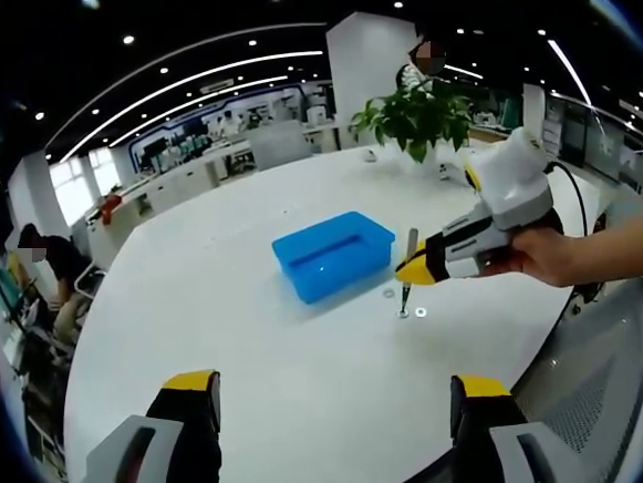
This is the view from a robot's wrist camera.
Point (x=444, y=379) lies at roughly 19.4 centimeters from the camera.
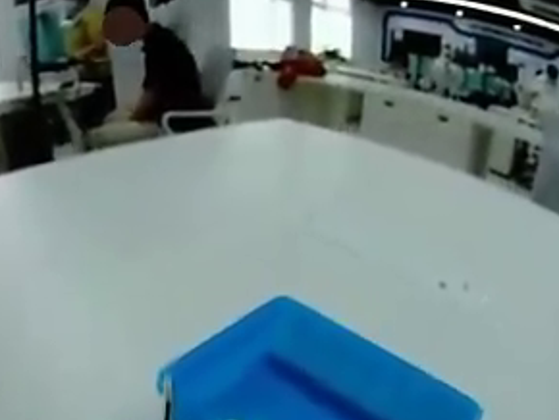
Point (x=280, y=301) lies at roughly 28.3 centimeters from the camera.
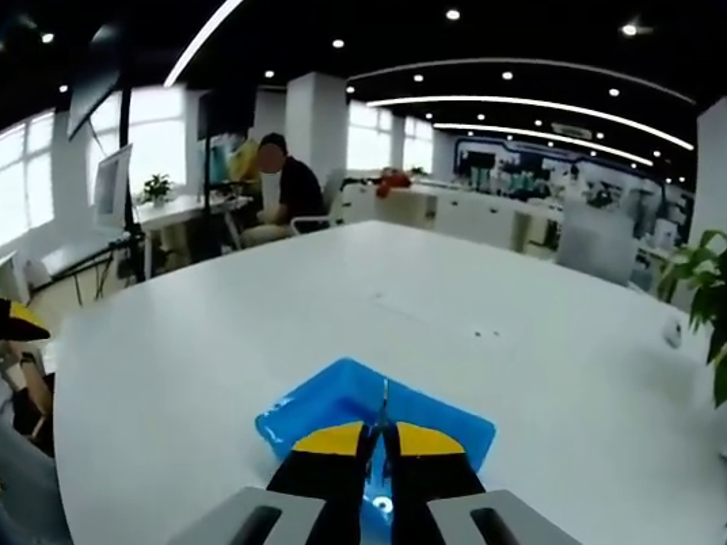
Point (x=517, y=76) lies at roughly 286.5 centimeters from the camera.
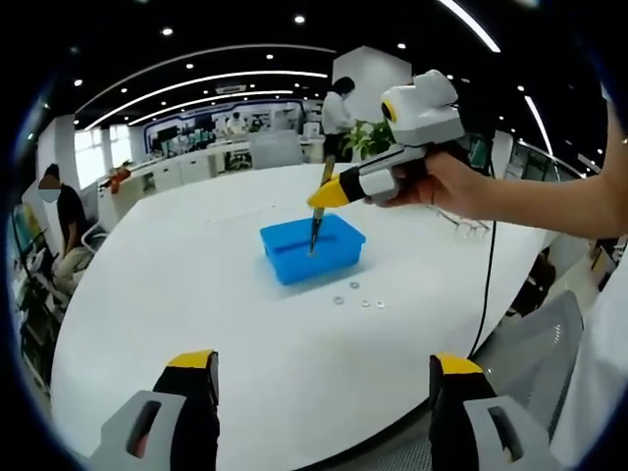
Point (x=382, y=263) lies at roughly 39.6 centimeters from the camera.
